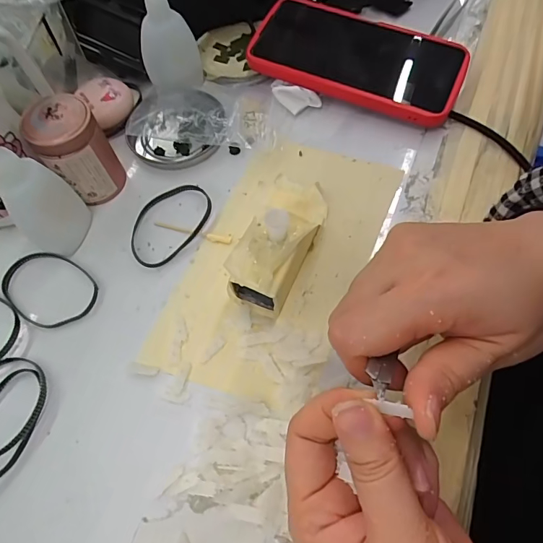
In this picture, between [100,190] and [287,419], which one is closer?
[287,419]

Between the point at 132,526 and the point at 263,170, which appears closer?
the point at 132,526

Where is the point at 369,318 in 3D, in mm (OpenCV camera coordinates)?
(39, 19, 170)

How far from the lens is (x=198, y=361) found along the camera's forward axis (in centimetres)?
25.8

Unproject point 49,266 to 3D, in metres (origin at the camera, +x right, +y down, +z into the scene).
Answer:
(-0.154, -0.003, 0.292)

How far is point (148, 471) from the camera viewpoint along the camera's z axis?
0.230 meters

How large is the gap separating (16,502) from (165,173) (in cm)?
23.1

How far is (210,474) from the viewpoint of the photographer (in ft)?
0.741

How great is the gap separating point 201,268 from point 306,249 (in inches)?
2.88

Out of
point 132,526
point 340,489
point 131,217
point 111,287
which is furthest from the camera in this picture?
point 131,217

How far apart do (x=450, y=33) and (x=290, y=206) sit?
25.9 cm

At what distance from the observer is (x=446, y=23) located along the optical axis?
0.384 m

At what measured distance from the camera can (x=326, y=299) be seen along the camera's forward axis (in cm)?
27.2

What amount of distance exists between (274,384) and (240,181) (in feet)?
0.499

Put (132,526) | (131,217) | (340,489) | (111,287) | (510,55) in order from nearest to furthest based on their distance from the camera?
1. (340,489)
2. (132,526)
3. (111,287)
4. (131,217)
5. (510,55)

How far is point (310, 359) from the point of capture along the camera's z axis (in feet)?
0.821

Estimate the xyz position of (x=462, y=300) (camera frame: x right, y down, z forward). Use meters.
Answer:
(0.074, 0.011, 0.162)

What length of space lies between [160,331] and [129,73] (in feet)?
0.804

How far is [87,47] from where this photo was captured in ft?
1.248

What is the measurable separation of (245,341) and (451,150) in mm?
210

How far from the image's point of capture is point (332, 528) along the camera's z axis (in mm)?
165

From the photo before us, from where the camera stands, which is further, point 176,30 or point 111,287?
point 176,30

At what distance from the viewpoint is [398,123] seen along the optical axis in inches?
13.18
